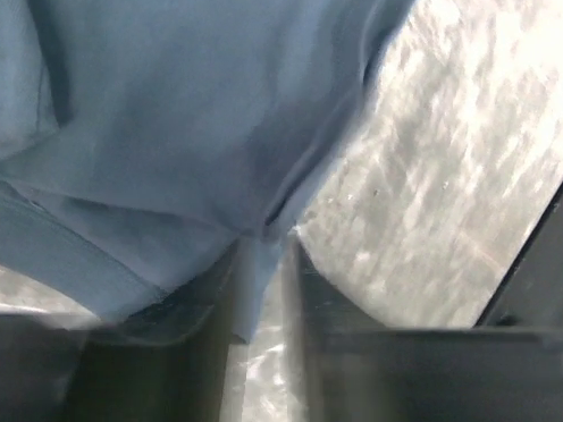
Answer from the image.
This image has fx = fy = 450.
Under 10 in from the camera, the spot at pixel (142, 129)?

yes

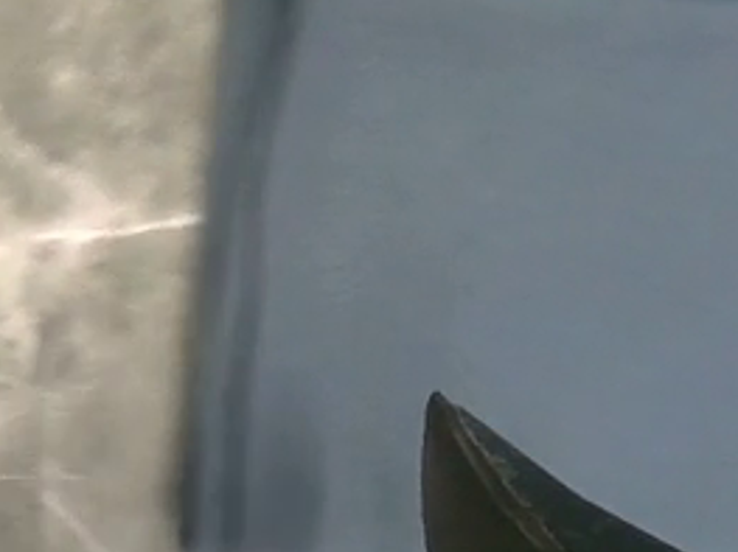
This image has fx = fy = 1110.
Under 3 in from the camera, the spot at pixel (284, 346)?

no

